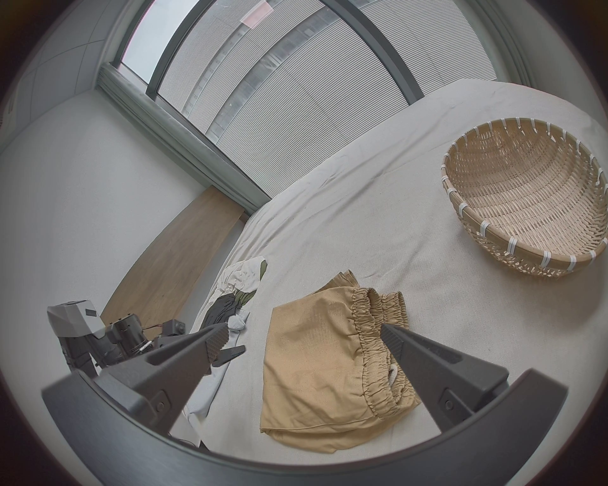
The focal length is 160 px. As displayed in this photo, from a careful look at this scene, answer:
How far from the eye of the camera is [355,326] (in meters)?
0.194

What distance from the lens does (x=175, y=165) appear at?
117.5 cm

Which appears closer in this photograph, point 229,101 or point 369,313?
point 369,313

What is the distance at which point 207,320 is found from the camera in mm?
545

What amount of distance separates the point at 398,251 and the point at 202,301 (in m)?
1.146

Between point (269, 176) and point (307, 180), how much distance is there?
51.2cm

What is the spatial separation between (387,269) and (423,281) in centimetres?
6.5

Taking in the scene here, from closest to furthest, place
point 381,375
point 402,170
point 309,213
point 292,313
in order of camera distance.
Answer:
1. point 381,375
2. point 292,313
3. point 402,170
4. point 309,213

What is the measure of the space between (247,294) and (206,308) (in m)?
0.432

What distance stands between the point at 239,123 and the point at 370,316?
145.6cm

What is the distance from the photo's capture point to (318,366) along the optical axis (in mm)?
203

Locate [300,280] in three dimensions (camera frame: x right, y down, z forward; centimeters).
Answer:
(-0.6, 8.9, 39.8)

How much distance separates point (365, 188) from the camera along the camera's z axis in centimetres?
44.2

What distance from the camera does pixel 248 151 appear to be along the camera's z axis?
1203 millimetres

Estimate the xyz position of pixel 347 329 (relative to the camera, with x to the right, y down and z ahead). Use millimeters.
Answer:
(59, 115, 202)

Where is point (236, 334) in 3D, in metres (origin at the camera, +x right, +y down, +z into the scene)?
(-0.201, 0.271, 0.432)

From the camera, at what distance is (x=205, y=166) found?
1157mm

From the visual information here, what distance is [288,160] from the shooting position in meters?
1.197

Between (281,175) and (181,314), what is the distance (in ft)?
4.082

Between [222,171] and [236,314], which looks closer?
[236,314]

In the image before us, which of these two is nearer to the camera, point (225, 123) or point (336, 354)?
point (336, 354)

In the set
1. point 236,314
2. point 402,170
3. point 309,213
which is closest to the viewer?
point 402,170

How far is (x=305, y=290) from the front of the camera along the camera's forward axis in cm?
36.5
